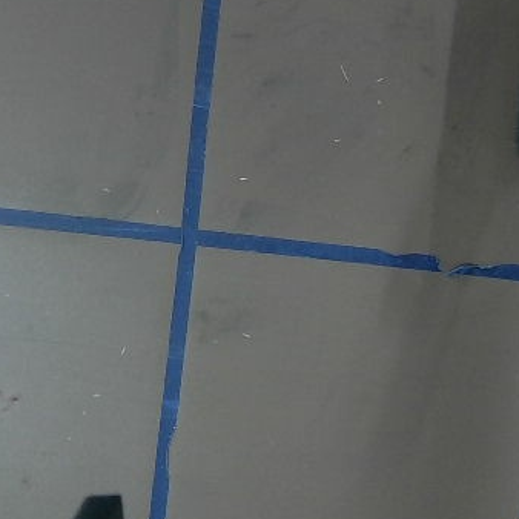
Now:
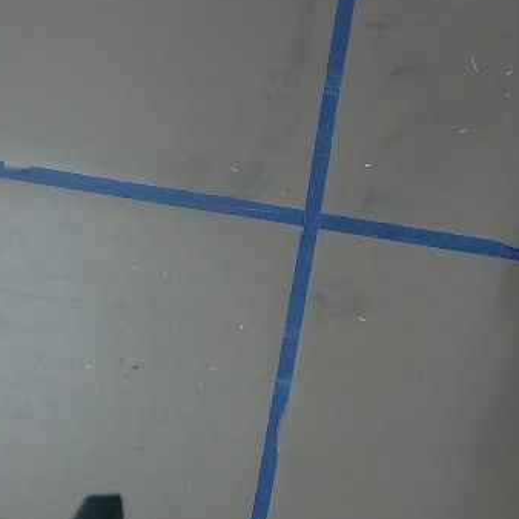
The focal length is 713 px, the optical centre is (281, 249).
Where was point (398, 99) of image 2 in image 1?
[270, 110]
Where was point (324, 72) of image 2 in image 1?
[193, 86]
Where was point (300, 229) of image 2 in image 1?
[178, 247]
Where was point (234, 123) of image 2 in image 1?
[102, 142]
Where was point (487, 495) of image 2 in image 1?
[382, 502]
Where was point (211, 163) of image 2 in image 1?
[80, 184]
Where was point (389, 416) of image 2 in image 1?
[280, 431]
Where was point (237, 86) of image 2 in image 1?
[102, 103]
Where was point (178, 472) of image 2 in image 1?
[67, 503]
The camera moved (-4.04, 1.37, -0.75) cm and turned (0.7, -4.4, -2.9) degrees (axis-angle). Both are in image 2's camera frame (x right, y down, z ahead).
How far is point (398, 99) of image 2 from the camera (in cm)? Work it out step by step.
In image 1: (270, 110)
Lens distortion: small
With the camera's turn undone = (270, 110) rotated by (-0.7, 4.4, 2.9) degrees = (332, 120)
Parallax in x = 332 - 398 = -66 px
Pixels from centre = 332 - 281 = 51 px
Depth = (focal length * move right - pixels from centre * move ahead) / parallax = (713 * (-4.04) - 51 * (-0.75)) / (-66) = (-2880.52 - (-38.25)) / (-66) = -2842.27 / (-66) = 43.1 cm
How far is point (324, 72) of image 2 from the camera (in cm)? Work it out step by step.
In image 1: (193, 86)
Lens distortion: small
With the camera's turn undone = (193, 86) rotated by (-0.7, 4.4, 2.9) degrees = (256, 93)
Parallax in x = 256 - 324 = -68 px
Pixels from centre = 256 - 281 = -25 px
Depth = (focal length * move right - pixels from centre * move ahead) / parallax = (713 * (-4.04) - (-25) * (-0.75)) / (-68) = (-2880.52 - 18.75) / (-68) = -2899.27 / (-68) = 42.6 cm
